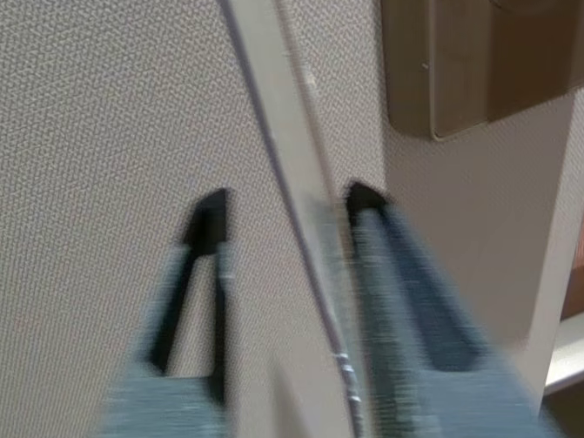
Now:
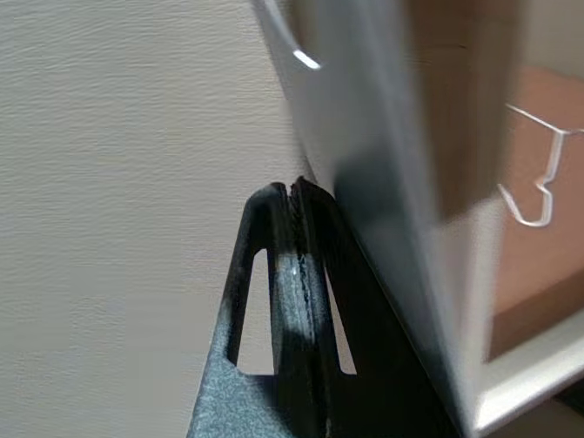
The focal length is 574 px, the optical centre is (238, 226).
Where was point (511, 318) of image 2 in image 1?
out of view
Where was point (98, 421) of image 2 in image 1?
[139, 298]
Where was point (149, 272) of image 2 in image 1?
[195, 137]
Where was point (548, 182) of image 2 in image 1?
out of view
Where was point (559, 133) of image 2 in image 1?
out of view
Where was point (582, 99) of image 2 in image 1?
out of view
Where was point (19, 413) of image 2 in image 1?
[59, 277]
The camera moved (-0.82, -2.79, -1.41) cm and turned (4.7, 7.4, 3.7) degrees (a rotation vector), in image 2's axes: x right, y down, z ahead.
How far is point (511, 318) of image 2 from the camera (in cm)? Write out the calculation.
Same point in image 1: out of view, so can't triangulate
Depth ~ 64.1 cm
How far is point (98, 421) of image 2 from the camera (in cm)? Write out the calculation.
Same point in image 1: (139, 298)
Lens distortion: small
Corrected for the turn = (139, 298) rotated by (-4.7, -7.4, -3.7) degrees = (65, 359)
Disparity in y = 359 - 421 = -62 px
Pixels from centre = 359 - 226 = 133 px
Depth = (focal length * move down - pixels from centre * move ahead) / disparity = (574 * (-2.79) - 133 * (-1.41)) / (-62) = (-1601.46 - (-187.53)) / (-62) = -1413.93 / (-62) = 22.8 cm
